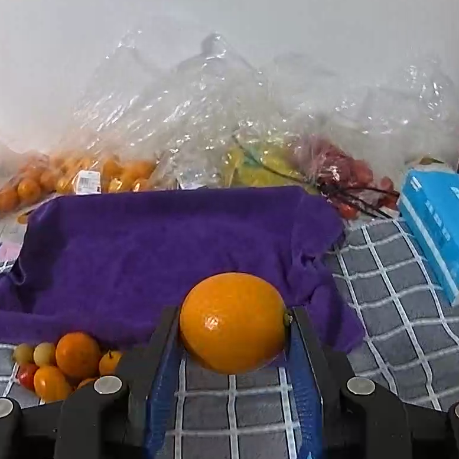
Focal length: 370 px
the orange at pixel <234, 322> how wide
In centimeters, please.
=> approx. 3.2 cm
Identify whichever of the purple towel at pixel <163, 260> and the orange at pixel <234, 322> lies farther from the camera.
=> the purple towel
